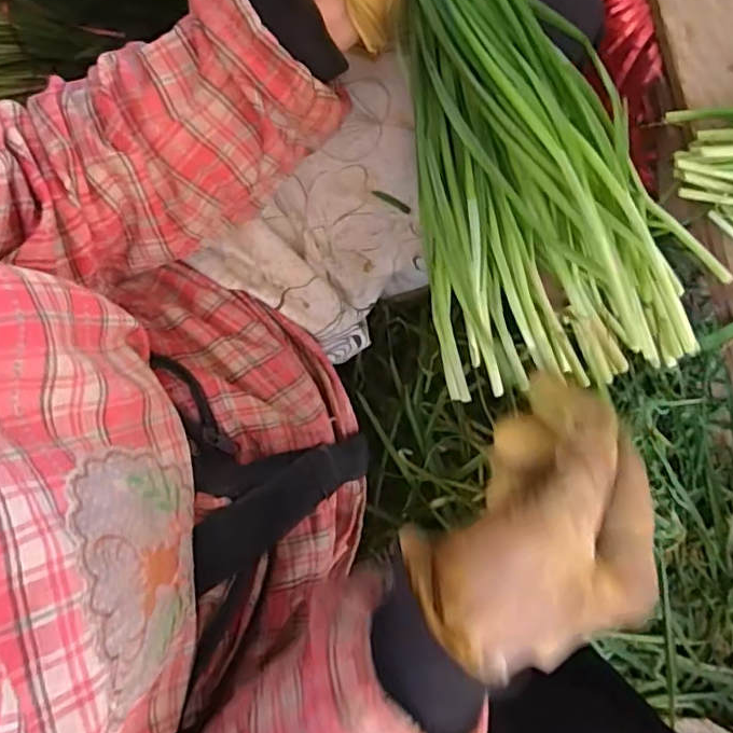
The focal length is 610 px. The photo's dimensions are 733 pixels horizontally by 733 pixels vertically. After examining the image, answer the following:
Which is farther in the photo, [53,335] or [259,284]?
[259,284]

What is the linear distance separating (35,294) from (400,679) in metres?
0.208

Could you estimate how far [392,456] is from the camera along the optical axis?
20.16 inches

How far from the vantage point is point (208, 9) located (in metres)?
0.272

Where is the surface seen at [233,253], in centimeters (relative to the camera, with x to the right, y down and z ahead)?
(-8.1, -7.2, 37.3)

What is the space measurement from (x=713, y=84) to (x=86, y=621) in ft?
1.438

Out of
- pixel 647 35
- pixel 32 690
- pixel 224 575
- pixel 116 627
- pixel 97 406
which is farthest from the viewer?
pixel 647 35

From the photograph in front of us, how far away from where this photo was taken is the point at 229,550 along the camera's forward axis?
13.19 inches

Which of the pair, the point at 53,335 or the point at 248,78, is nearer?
the point at 53,335

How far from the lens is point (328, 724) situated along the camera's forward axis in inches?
10.69

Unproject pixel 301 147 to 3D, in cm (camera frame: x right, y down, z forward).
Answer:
(-3.7, -12.7, 33.3)

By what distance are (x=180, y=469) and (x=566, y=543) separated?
0.182 m

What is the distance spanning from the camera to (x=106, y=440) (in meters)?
0.283

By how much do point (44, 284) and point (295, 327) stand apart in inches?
6.57

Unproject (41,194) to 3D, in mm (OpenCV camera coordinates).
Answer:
(-152, -83, 284)

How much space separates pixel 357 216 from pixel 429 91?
0.113 metres

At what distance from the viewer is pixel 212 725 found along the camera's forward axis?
32.6 centimetres

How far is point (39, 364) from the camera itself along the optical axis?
0.246 metres

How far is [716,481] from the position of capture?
70.7 cm

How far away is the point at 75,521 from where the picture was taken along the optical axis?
24.5cm

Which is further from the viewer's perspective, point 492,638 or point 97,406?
point 97,406

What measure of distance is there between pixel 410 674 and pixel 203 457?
156 millimetres

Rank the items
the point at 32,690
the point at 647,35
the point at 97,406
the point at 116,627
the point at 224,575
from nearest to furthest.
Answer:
the point at 32,690, the point at 116,627, the point at 97,406, the point at 224,575, the point at 647,35
